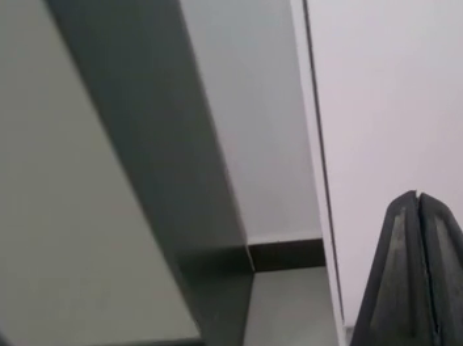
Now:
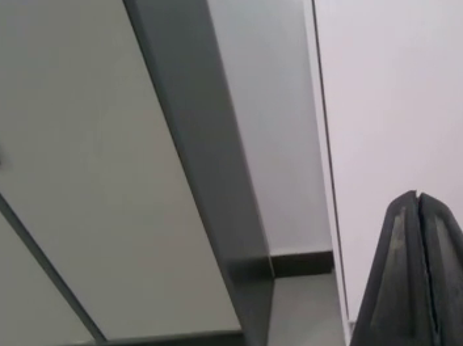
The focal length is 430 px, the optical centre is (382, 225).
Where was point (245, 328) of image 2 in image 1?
[207, 336]
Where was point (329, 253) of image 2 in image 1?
[321, 243]
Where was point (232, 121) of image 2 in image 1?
[188, 60]
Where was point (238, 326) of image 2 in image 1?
[196, 334]
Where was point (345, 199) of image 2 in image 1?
[338, 152]
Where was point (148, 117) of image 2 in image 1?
[19, 6]
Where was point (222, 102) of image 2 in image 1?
[170, 29]
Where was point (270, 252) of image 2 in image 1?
[248, 241]
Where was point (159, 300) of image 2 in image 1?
[83, 300]
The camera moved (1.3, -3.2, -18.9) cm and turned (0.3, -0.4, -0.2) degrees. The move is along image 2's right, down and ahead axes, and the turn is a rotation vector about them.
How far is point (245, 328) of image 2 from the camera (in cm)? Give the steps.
In image 1: (207, 336)
Lens distortion: small
With the camera's turn undone = (207, 336) rotated by (-0.3, 0.4, 0.2) degrees = (210, 337)
Parallax in x = 210 − 245 = -35 px
Pixels from centre = 210 − 382 = -172 px
Depth = (focal length × move right − pixels from centre × move ahead) ÷ parallax = (430 × 1.3 − (-172) × (-18.9)) ÷ (-35) = (559 − 3250.8) ÷ (-35) = -2691.8 ÷ (-35) = 76.9 cm
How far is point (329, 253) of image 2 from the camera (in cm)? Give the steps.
In image 1: (321, 243)
Lens distortion: small
With the camera's turn undone = (321, 243) rotated by (-0.3, 0.4, 0.2) degrees = (324, 245)
Parallax in y = 245 − 253 = -8 px, too small to triangulate
Estimated depth ≈ 100.9 cm
